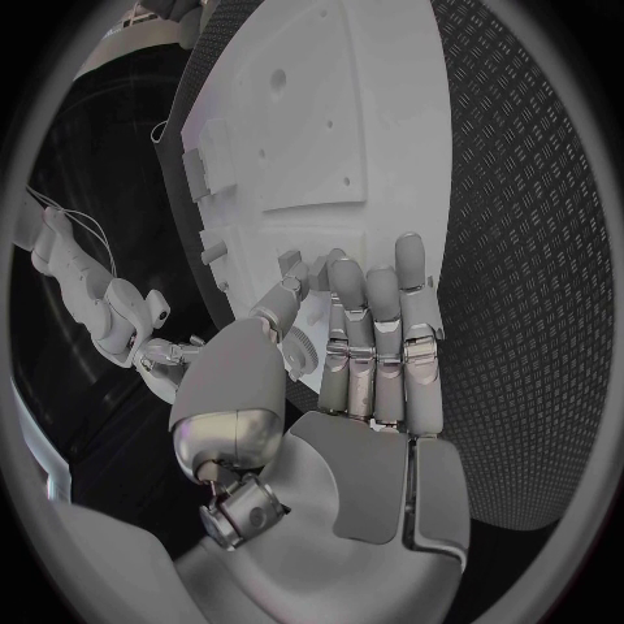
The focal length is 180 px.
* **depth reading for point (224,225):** 23.3 cm
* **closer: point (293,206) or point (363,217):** point (363,217)
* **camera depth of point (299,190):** 12.0 cm
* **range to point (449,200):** 7.1 cm
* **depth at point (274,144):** 11.4 cm
